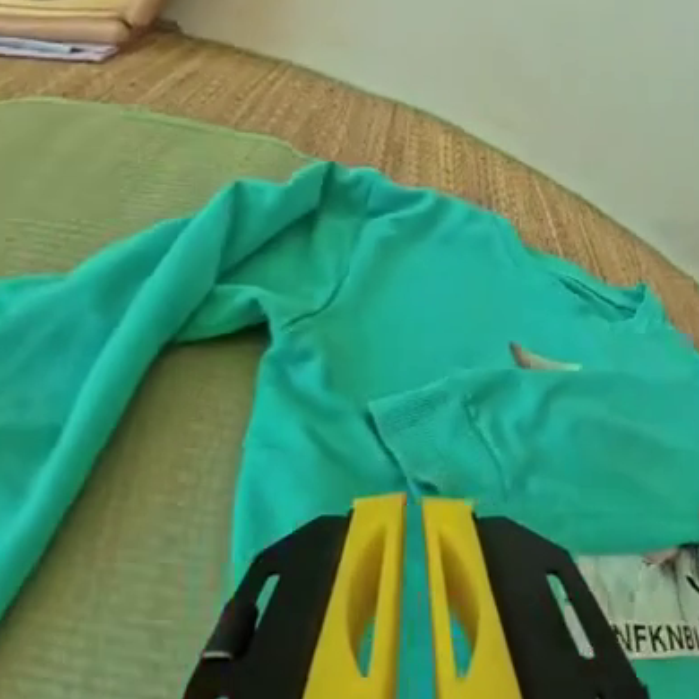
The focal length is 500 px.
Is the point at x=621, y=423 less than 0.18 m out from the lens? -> no
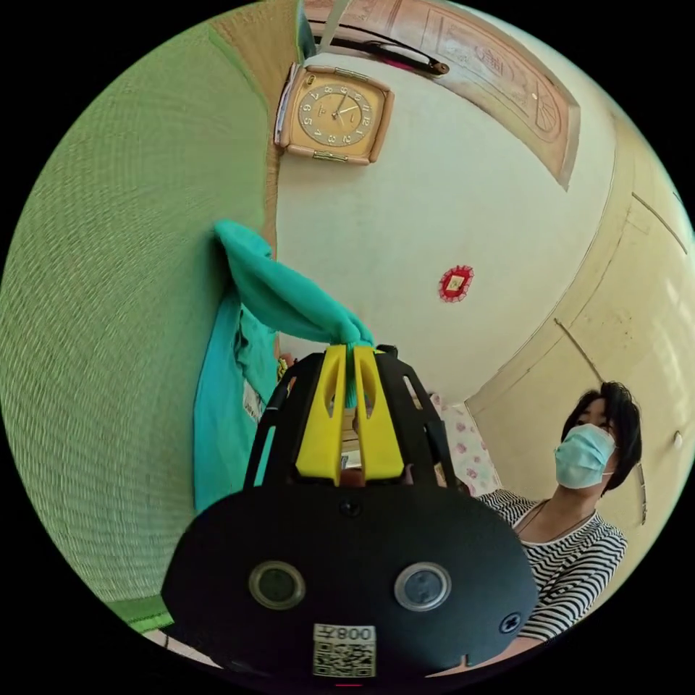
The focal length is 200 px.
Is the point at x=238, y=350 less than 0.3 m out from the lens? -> no
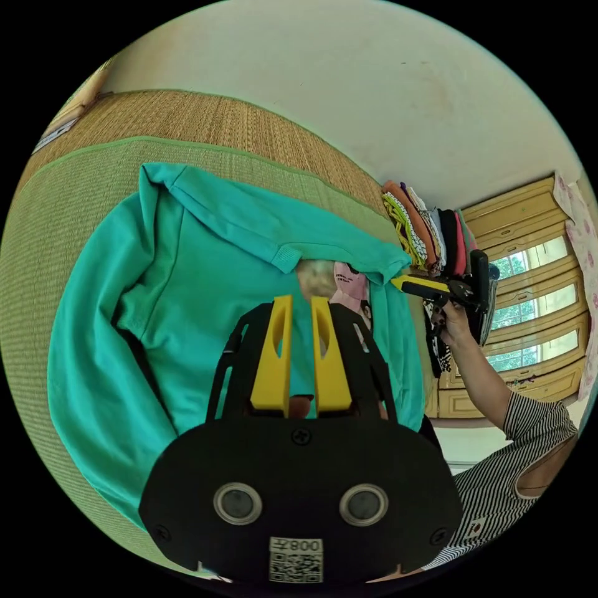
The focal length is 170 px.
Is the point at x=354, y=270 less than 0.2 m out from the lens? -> no
